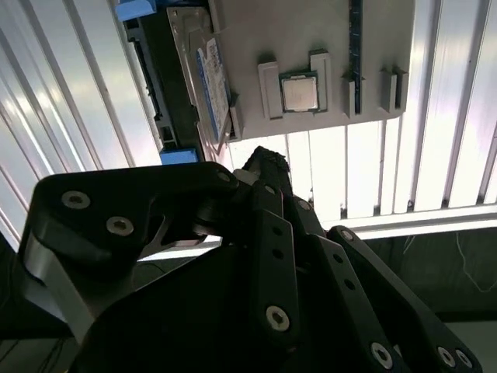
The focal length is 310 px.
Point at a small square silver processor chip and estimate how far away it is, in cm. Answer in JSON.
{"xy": [299, 88], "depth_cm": 28.7}
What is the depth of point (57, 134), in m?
0.338
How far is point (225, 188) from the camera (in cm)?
11.1
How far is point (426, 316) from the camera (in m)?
0.091
